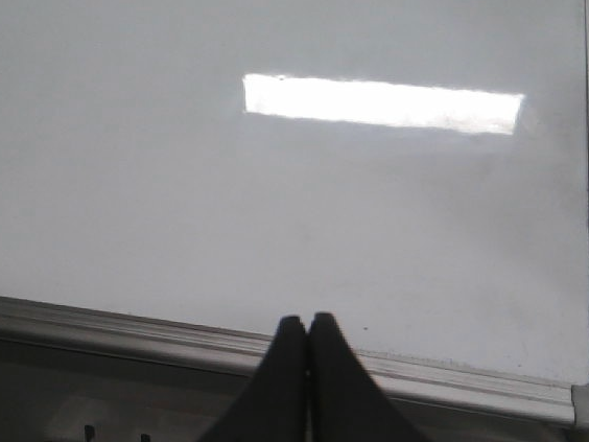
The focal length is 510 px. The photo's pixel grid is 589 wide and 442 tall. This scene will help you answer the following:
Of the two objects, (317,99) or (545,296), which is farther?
(317,99)

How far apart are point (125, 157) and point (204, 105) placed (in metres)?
0.06

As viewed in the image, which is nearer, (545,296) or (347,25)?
(545,296)

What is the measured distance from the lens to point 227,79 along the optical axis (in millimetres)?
320

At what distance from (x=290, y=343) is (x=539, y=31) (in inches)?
12.00

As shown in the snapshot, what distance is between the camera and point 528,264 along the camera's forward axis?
11.05 inches

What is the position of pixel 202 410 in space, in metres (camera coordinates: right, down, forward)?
(-0.057, 0.116, 0.320)

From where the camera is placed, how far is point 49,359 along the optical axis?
299mm

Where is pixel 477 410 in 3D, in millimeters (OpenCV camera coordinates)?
(93, 95, 259)

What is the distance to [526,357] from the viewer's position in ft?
0.88

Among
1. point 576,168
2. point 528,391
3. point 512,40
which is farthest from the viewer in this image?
point 512,40

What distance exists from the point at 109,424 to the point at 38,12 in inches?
10.94

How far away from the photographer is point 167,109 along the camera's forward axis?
316 mm

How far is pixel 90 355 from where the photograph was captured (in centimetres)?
28.9

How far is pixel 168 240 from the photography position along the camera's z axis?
293mm

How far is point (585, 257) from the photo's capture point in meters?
0.28

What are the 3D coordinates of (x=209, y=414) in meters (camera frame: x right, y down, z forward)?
(-0.053, 0.120, 0.322)

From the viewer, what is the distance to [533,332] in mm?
271

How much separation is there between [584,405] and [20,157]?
33.8 centimetres

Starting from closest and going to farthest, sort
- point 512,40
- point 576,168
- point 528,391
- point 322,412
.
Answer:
point 322,412
point 528,391
point 576,168
point 512,40

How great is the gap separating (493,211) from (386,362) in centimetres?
10.4

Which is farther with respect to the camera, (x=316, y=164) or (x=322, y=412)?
(x=316, y=164)

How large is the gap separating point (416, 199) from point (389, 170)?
23 mm
